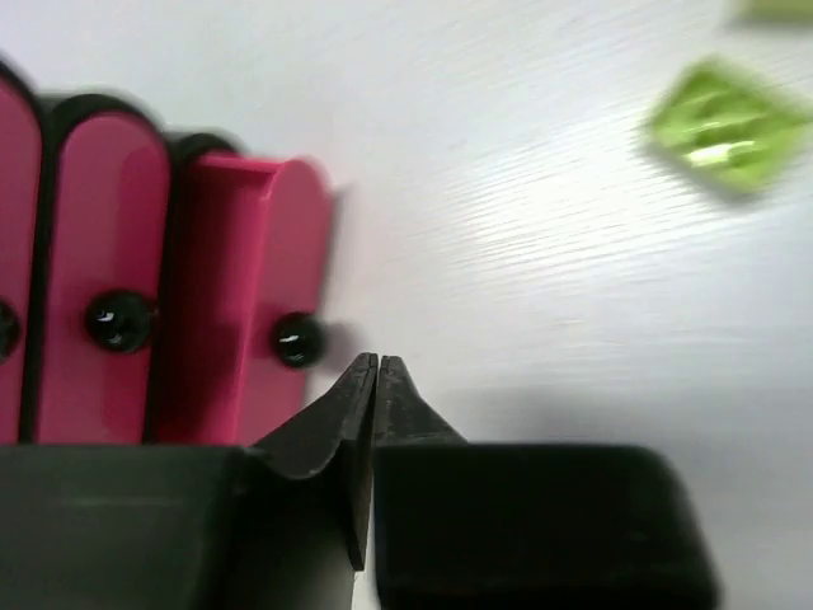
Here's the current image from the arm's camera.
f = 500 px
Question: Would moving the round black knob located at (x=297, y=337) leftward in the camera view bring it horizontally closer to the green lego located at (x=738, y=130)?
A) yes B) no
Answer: B

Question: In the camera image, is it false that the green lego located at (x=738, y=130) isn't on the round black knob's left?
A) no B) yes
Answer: A

